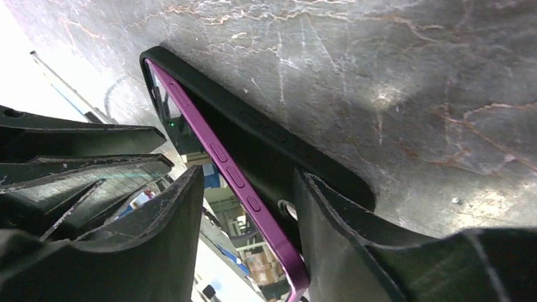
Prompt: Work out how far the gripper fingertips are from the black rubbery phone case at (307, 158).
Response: 29 millimeters.

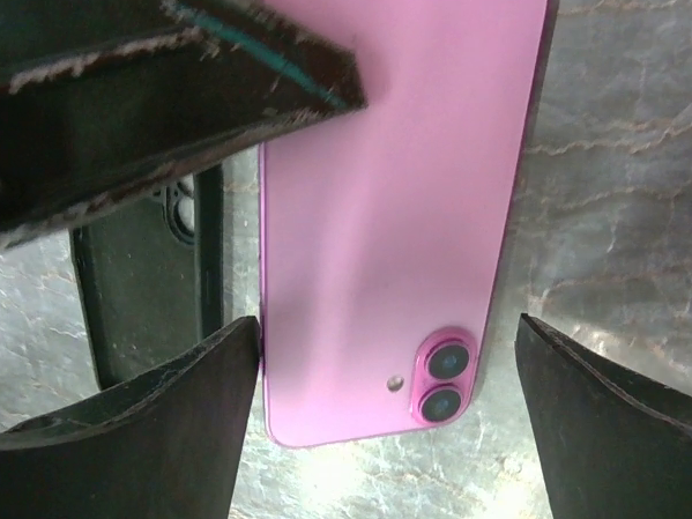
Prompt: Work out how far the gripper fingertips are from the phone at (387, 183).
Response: 44 millimeters.

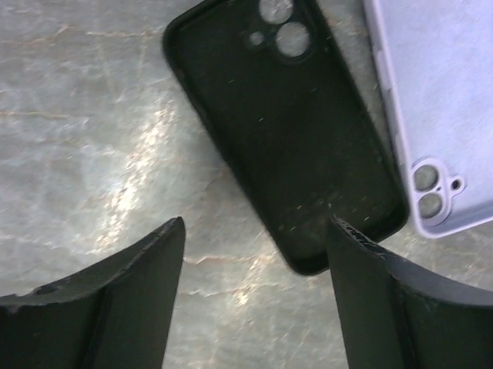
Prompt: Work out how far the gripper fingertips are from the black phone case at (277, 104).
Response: 66 millimeters.

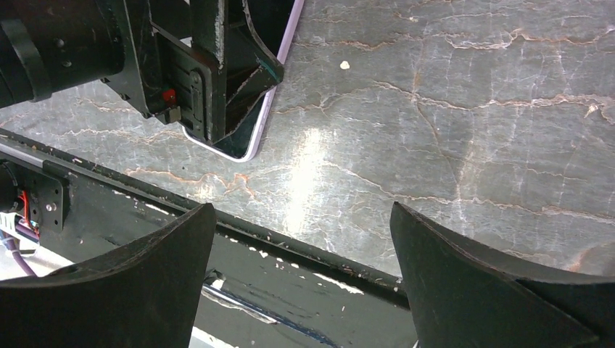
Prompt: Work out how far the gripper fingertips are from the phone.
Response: 155 millimeters.

